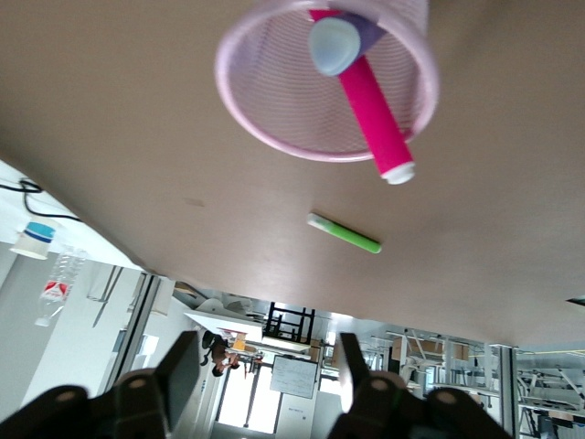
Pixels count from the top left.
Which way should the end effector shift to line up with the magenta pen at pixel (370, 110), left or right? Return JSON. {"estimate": "right"}
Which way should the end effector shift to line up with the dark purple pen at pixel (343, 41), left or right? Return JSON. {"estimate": "right"}
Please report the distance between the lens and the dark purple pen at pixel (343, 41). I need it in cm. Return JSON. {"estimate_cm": 12.0}
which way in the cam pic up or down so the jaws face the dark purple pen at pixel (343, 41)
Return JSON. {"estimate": "up"}
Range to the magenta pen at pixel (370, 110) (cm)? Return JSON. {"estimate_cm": 14.2}
